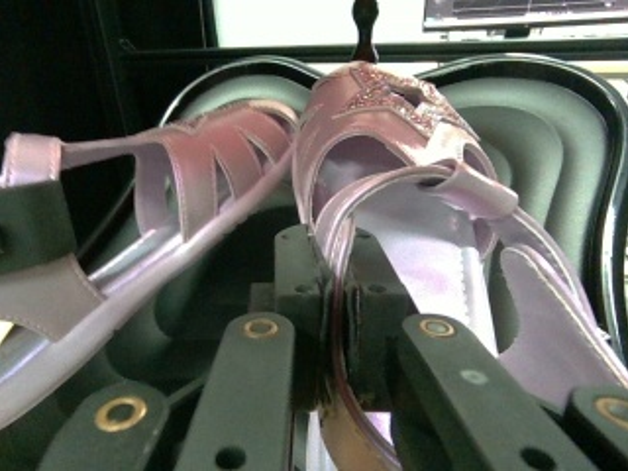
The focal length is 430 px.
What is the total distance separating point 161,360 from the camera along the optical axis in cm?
19.6

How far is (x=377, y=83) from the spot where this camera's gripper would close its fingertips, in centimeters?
6.9

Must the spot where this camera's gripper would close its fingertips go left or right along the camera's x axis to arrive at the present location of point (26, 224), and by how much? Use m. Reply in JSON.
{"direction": "left", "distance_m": 0.084}

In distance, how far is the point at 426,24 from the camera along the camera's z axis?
138.7 cm

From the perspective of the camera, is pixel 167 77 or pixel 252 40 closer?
pixel 167 77

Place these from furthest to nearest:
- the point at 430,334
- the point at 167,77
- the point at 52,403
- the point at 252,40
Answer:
the point at 252,40 > the point at 167,77 > the point at 52,403 > the point at 430,334

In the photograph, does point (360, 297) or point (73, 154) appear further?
point (73, 154)

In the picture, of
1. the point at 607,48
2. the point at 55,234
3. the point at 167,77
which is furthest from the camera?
the point at 167,77

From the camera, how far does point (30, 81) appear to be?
105.3cm

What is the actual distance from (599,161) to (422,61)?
0.78 m

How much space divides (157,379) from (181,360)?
0.01 meters

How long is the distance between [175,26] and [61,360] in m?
1.30

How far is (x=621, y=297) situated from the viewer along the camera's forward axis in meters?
0.17

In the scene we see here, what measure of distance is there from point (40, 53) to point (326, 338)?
1315 mm

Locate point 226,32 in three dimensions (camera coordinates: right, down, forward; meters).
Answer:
(-0.311, -0.719, 1.485)

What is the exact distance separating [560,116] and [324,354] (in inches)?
8.53

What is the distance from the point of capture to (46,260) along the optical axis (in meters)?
0.12

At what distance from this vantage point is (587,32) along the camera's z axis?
1.33 meters

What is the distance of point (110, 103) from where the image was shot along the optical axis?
1.23 metres

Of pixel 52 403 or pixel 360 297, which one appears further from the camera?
pixel 52 403

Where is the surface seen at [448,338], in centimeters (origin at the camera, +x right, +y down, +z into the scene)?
(2.2, 1.7, 7.1)

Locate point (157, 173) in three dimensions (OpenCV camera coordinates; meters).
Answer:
(-0.067, -0.026, 0.178)

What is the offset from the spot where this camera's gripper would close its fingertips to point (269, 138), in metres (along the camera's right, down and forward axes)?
(-0.020, -0.048, 0.071)

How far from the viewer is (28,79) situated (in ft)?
3.44

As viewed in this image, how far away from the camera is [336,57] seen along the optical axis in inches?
39.87

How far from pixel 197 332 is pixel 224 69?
0.21 m

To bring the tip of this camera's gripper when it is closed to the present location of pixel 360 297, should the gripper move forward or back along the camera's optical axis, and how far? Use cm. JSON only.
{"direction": "back", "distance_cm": 3.1}
